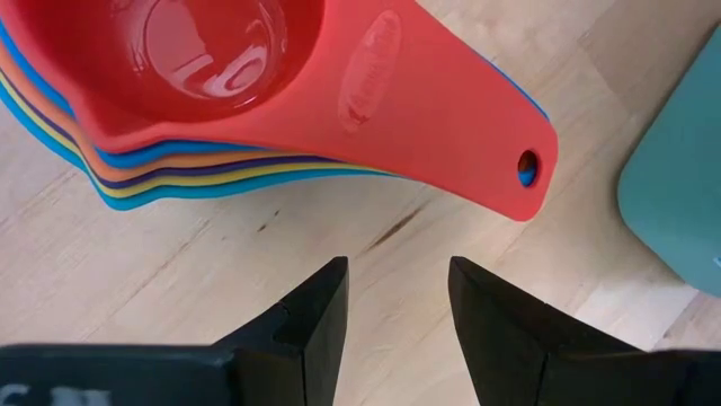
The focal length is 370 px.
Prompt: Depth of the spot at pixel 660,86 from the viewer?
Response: 7.0 inches or so.

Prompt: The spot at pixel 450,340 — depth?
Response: 6.1 inches.

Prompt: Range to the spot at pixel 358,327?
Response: That's 5.8 inches.

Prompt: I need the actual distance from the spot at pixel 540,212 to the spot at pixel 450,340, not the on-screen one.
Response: Best guess: 2.7 inches.

